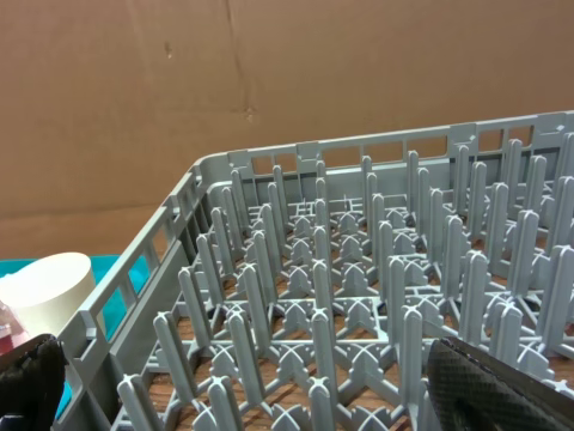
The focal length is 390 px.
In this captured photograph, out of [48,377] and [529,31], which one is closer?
[48,377]

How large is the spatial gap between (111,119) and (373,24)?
16.37 inches

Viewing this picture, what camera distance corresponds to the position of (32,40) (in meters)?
0.56

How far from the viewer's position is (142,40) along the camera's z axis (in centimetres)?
54.6

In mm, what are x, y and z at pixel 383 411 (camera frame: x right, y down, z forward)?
(59, 122, 249)

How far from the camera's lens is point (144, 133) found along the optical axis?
0.61 metres

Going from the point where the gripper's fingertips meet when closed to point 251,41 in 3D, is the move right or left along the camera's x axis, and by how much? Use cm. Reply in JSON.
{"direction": "left", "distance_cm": 3.9}

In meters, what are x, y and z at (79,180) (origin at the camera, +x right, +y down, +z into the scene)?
(-0.369, -0.063, 0.653)

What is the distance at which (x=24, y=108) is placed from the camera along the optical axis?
607 mm

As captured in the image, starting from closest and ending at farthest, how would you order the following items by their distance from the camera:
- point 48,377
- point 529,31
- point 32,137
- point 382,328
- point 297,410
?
point 48,377 → point 297,410 → point 382,328 → point 529,31 → point 32,137

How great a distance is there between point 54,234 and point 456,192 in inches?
24.24

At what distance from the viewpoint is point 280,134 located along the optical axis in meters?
0.60

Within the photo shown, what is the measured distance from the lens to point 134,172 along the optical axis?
639mm

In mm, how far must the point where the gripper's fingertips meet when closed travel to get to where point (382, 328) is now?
251

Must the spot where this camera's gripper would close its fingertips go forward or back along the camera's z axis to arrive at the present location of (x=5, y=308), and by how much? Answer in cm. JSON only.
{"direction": "forward", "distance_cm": 21.7}

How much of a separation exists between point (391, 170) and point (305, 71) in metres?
0.20

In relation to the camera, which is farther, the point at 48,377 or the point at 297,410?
the point at 297,410

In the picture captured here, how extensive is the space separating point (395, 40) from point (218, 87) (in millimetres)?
252

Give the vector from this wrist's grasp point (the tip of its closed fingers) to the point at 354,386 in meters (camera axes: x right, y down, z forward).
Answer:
(0.057, 0.085, 0.183)

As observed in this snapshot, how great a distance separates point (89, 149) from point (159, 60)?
201 mm

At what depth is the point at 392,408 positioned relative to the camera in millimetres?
268

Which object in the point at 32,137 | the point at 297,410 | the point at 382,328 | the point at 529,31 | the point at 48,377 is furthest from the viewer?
the point at 32,137

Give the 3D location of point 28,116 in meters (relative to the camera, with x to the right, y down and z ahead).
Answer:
(-0.439, -0.168, 0.612)

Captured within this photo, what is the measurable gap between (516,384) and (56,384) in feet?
0.32

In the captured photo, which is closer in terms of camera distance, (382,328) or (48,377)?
(48,377)

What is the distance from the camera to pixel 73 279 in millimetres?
318

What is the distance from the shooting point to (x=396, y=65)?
54.4 cm
